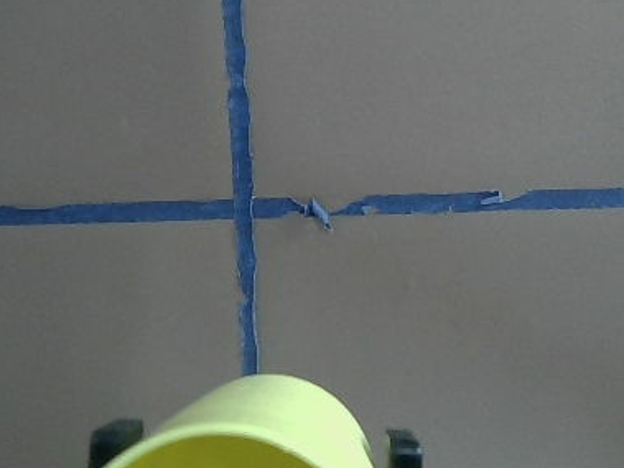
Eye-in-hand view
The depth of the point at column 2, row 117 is 362 millimetres.
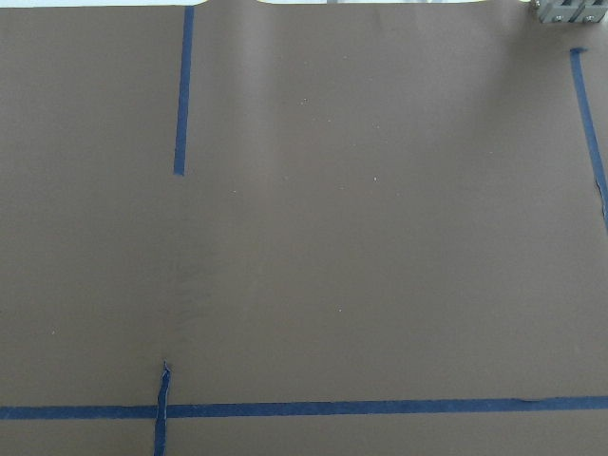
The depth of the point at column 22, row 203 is 405 millimetres.
